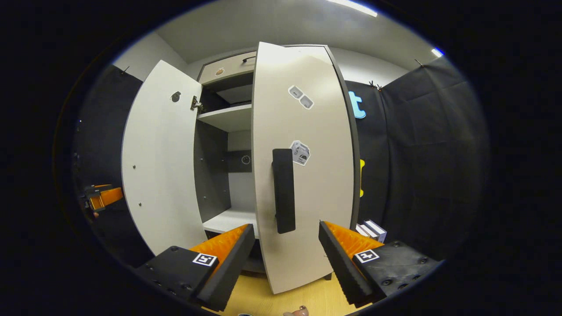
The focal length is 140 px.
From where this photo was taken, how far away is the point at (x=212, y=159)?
approx. 0.520 metres
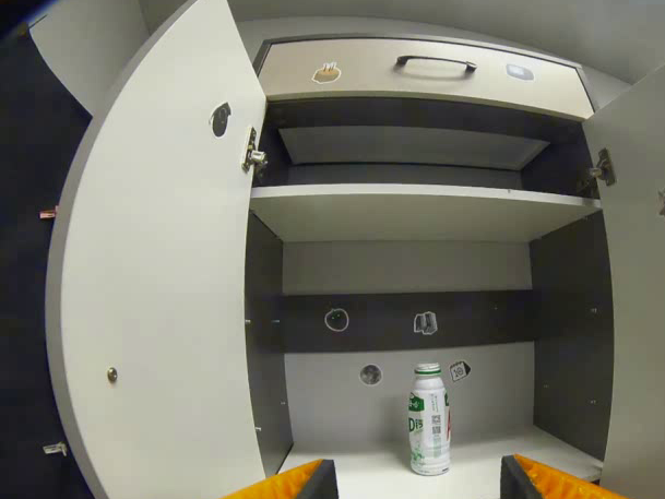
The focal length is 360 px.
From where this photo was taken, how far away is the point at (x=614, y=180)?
approx. 0.230 metres
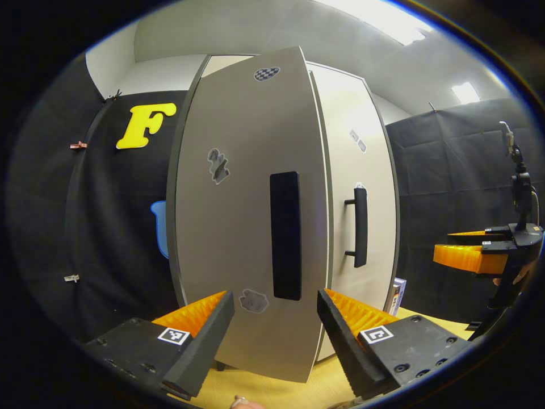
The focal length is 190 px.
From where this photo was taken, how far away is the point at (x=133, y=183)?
approx. 0.641 metres
